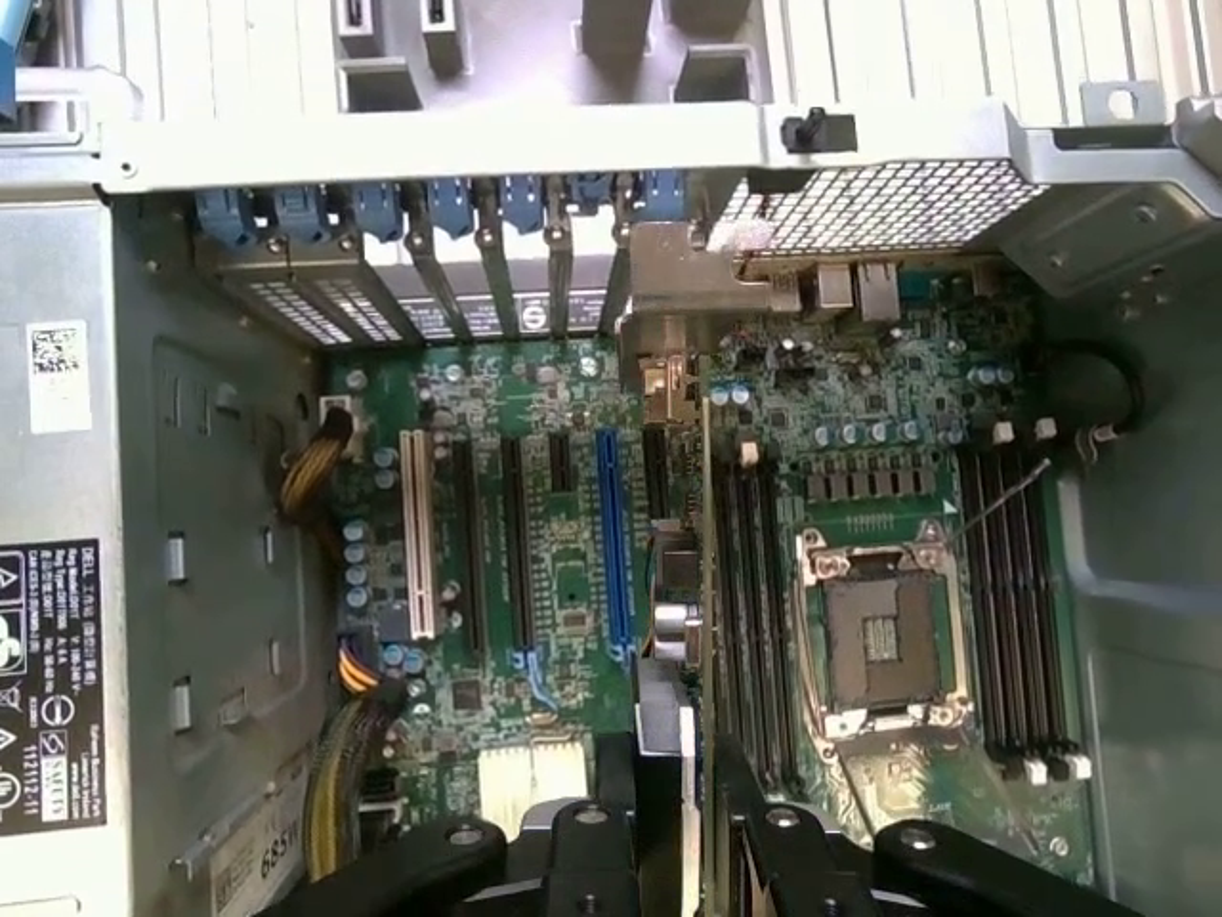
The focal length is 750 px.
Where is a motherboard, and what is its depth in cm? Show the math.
Location: (516, 501)
Edge pixels: (347, 645), (1063, 571)
Span in pixels = √((1063 - 347)² + (645 - 571)²) = 720 px
True span ≈ 31.3 cm
Distance from the camera = focal length × true span / span in pixels = 750 × 31.3 / 720 = 32.6 cm
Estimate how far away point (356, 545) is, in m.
0.311
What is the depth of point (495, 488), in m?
0.325
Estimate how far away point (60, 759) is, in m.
0.167
